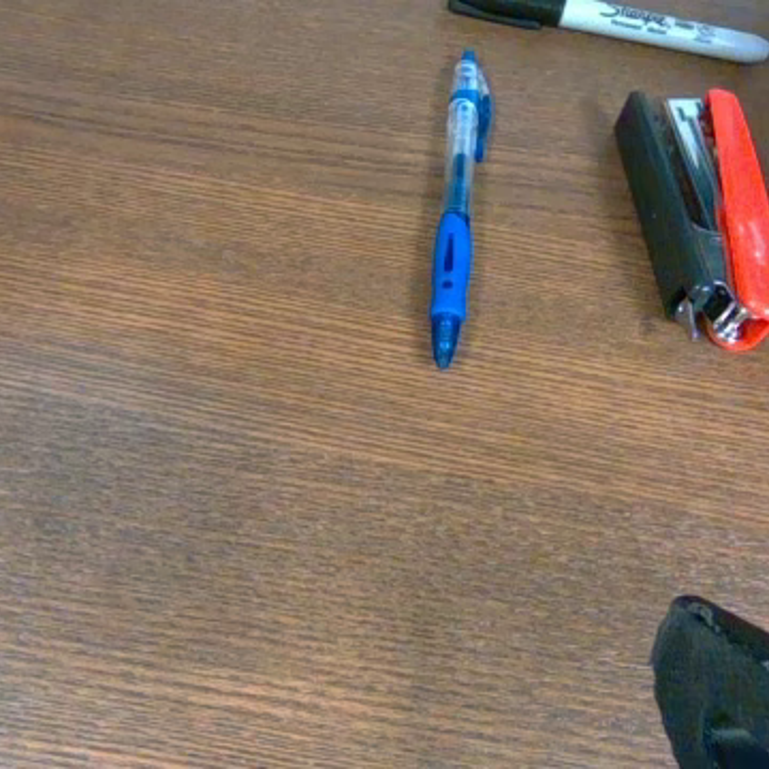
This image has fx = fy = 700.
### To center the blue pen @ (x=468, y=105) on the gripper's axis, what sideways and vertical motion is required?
Shift 5.3 cm right and 5.3 cm up.

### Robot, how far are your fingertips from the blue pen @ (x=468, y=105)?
It's 21.8 cm.

